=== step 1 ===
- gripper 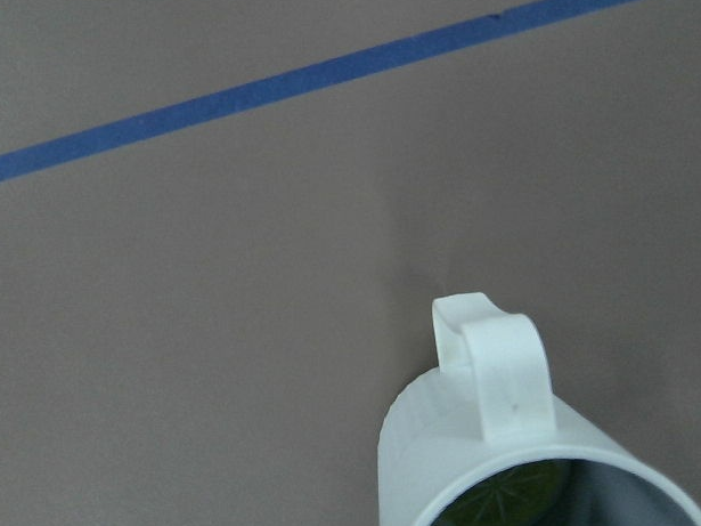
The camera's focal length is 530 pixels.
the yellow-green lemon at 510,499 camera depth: 19.9 cm.
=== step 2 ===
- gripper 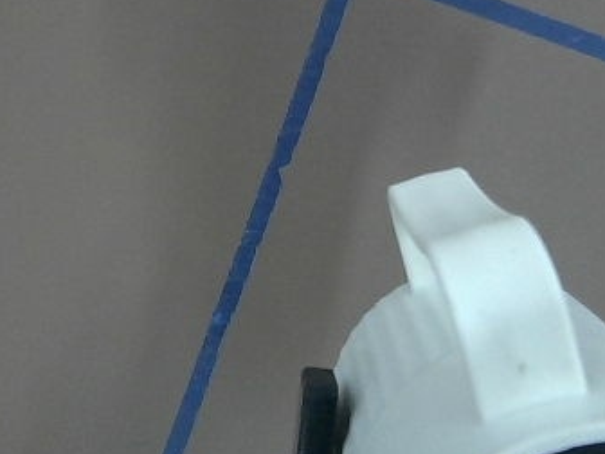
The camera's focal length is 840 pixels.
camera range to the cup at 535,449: 13.6 cm.
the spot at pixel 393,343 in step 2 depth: 18.3 cm.
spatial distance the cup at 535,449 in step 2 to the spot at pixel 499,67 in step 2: 27.3 cm.
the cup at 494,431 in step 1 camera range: 13.5 cm.
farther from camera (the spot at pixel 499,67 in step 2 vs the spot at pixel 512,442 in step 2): The spot at pixel 499,67 in step 2.
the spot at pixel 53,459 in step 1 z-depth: 21.9 cm.
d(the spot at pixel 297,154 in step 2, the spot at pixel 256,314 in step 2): 8.3 cm.
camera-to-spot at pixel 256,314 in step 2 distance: 41.7 cm.
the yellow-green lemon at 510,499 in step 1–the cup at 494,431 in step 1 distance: 8.2 cm.
